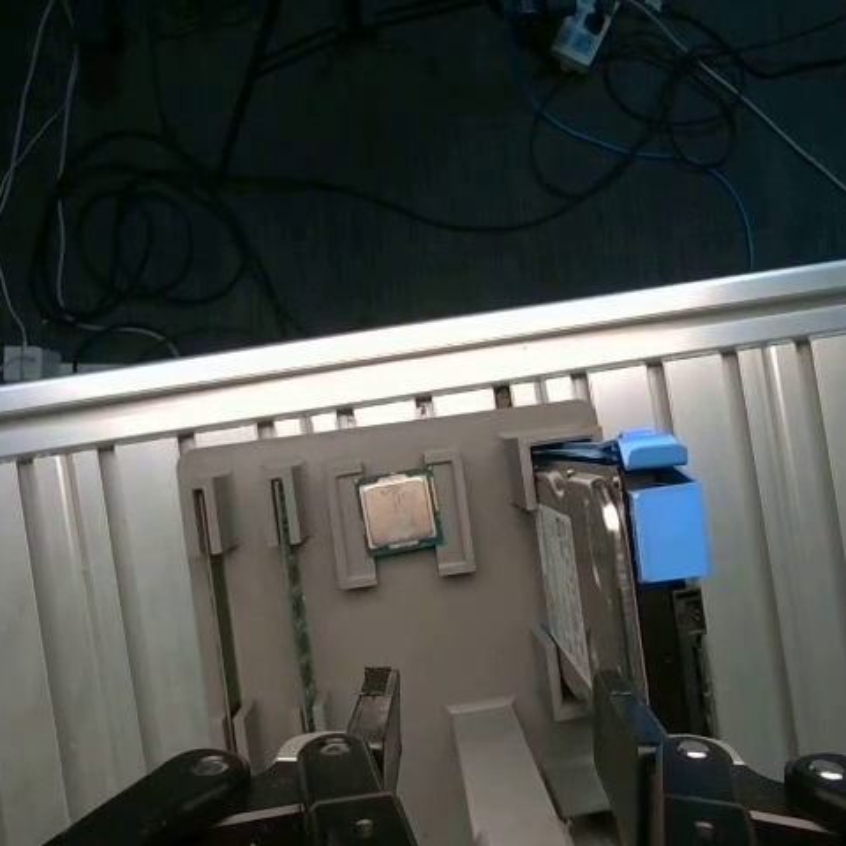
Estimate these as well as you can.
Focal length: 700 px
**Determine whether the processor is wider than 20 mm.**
yes

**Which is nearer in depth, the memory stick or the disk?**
That's the disk.

